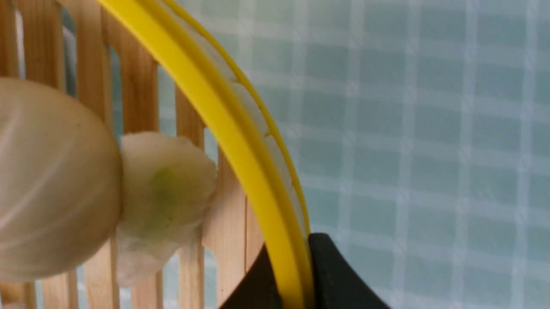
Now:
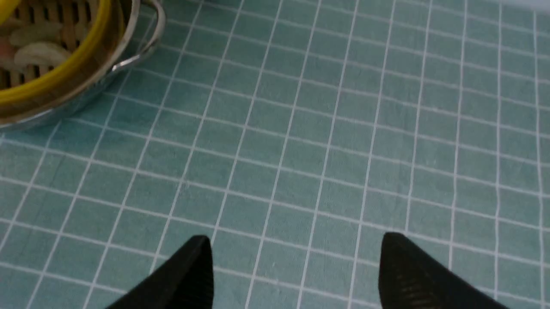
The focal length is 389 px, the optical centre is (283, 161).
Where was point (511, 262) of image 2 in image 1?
out of view
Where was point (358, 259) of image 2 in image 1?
out of view
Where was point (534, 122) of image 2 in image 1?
out of view
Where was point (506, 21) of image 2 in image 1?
out of view
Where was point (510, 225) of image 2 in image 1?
out of view
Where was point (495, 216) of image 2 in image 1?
out of view
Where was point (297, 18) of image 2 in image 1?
out of view
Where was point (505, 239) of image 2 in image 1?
out of view
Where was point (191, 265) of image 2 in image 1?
on the gripper
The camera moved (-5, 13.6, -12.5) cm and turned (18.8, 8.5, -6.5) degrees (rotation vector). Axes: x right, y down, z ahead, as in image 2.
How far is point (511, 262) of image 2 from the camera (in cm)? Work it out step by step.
Match in image 1: out of view, so can't triangulate
Estimated depth ≈ 40.7 cm
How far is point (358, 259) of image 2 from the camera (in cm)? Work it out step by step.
Match in image 1: out of view, so can't triangulate
Estimated depth ≈ 39.7 cm
